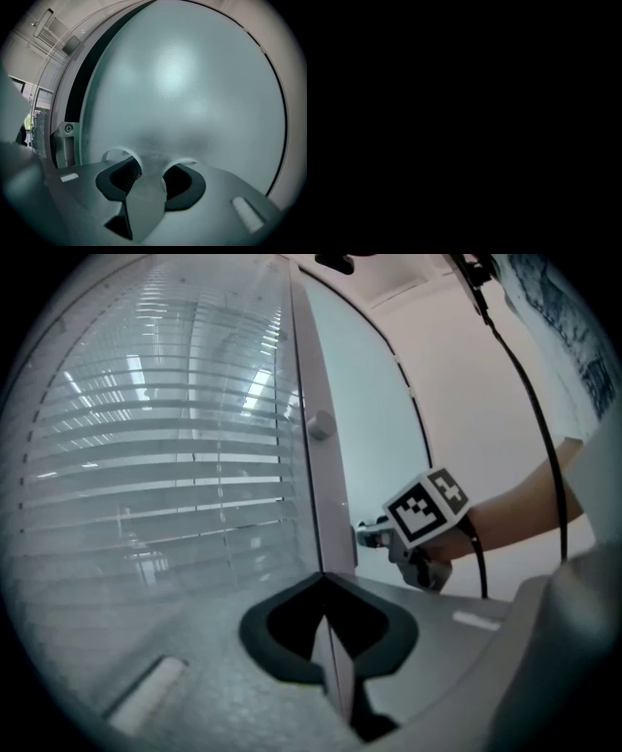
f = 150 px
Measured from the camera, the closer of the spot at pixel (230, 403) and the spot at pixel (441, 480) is the spot at pixel (230, 403).
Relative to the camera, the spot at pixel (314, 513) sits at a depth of 144 mm.
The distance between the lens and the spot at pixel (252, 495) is 122 mm.
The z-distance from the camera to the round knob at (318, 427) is 137 mm.
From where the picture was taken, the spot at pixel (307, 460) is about 144 mm away.
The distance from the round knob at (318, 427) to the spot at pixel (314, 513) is 86 mm.
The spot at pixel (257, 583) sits 120 mm from the camera.
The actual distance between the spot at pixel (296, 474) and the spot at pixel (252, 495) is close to 46 mm.
